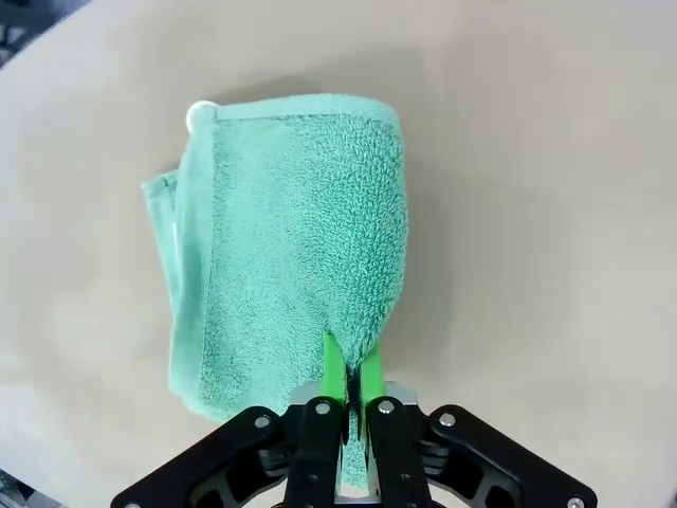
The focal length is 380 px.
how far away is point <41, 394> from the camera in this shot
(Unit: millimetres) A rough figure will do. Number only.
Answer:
332
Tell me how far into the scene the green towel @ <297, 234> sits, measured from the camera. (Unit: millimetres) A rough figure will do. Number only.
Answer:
148
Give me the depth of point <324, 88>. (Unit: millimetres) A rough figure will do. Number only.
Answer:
200
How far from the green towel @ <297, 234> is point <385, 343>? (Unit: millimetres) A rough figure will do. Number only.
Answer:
115
